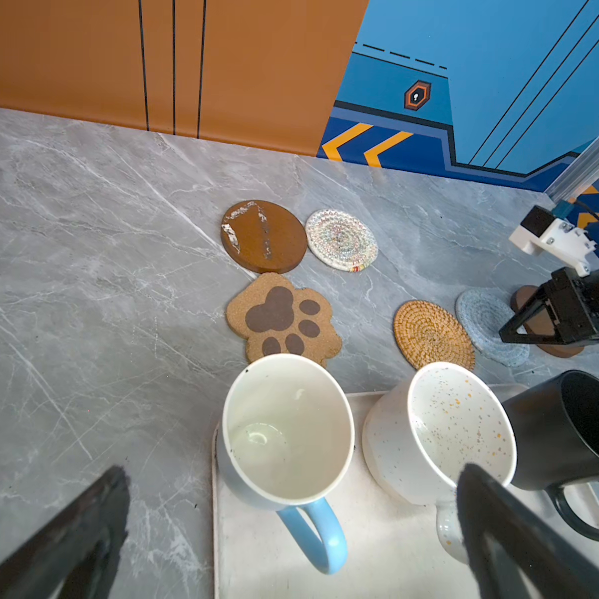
[request] distance from camera to the cream rectangular tray at pixel (398, 564)?
[reply] 27.3 cm.
[request] Fingertip proximity: the paw-shaped coaster at pixel (278, 315) or the brown disc at pixel (261, 233)?
[reply] The paw-shaped coaster.
[request] which way to nudge the arm for the cream rectangular tray at pixel (398, 564), left or right
[reply] Right.
